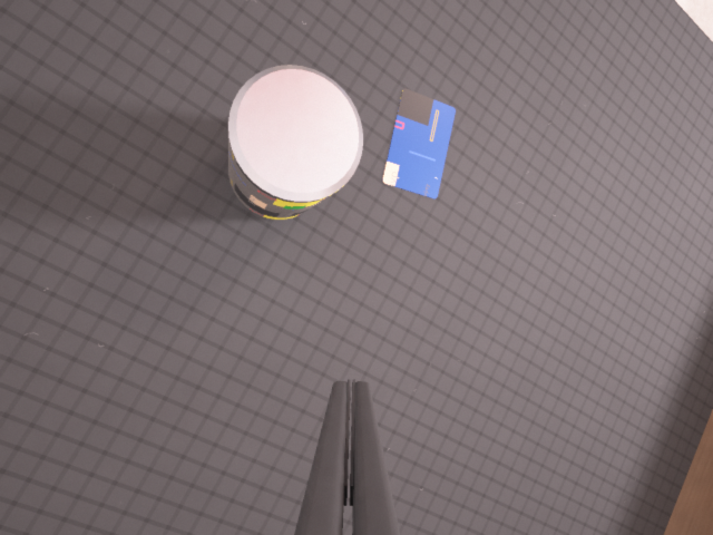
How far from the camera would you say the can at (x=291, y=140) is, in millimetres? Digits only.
216
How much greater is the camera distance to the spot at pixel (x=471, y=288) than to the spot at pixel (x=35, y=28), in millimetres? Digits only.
106
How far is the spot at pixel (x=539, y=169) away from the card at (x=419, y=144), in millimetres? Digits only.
132
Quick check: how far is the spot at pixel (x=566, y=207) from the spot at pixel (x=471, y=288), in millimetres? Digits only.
136
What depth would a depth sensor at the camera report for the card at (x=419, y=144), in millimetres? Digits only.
359
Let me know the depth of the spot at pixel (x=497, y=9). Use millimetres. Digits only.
382
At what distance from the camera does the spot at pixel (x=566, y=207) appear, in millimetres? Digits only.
410
